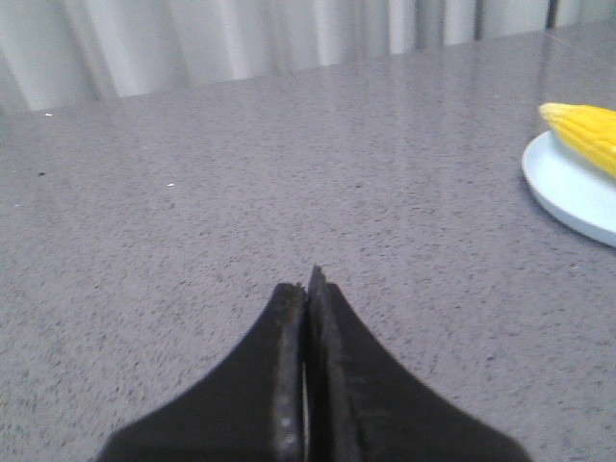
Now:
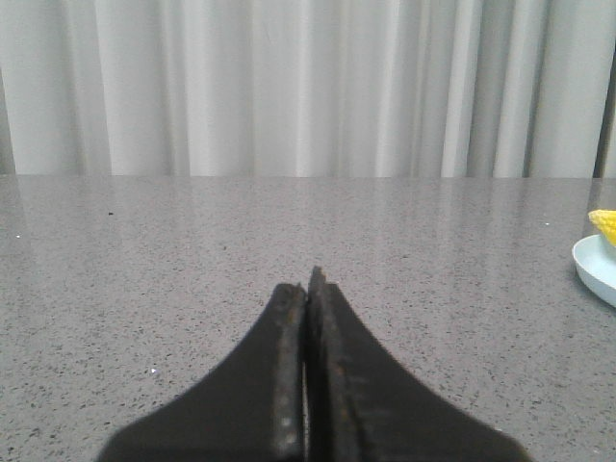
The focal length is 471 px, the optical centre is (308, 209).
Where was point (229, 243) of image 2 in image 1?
[176, 199]
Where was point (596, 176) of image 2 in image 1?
[549, 26]
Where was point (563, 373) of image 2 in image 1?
[515, 318]
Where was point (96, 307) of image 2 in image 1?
[52, 315]
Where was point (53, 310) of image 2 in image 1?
[8, 327]
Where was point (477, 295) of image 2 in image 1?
[432, 229]
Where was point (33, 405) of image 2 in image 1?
out of view
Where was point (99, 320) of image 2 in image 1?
[58, 332]
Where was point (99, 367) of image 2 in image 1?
[70, 395]
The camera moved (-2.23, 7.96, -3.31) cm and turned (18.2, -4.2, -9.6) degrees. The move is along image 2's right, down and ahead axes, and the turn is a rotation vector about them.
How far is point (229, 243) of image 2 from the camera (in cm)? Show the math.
Same point in image 1: (176, 199)
Lens distortion: small
With the camera's turn undone = (176, 199) rotated by (-18.2, 4.2, 9.6) degrees = (199, 331)
Disparity in y = 331 - 243 = 88 px
Pixels from centre = 331 - 209 = 122 px
Depth = (focal length · move down - pixels from centre · move ahead) / disparity = (471 · 7.96 - 122 · (-3.31)) / 88 = (3749.16 - (-403.82)) / 88 = 4152.98 / 88 = 47.2 cm
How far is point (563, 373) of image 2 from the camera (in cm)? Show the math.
Same point in image 1: (515, 318)
Lens distortion: small
With the camera's turn undone = (515, 318) rotated by (-18.2, 4.2, 9.6) degrees = (555, 548)
Disparity in y = 548 - 373 = 175 px
Pixels from centre = 548 - 209 = 339 px
Depth = (focal length · move down - pixels from centre · move ahead) / disparity = (471 · 7.96 - 339 · (-3.31)) / 175 = (3749.16 - (-1122.09)) / 175 = 4871.25 / 175 = 27.8 cm
